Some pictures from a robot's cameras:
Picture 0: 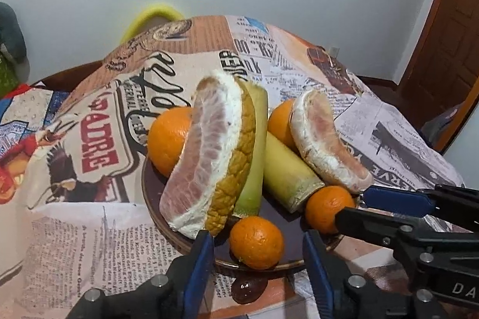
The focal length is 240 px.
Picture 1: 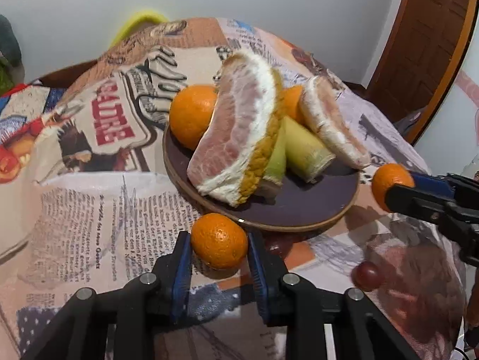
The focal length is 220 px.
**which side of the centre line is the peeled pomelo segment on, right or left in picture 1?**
Right.

